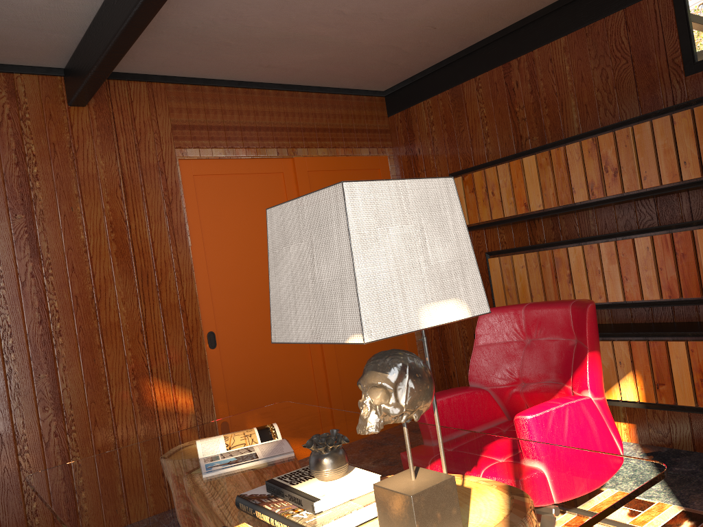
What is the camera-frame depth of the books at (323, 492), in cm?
155.0
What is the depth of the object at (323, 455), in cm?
155.2
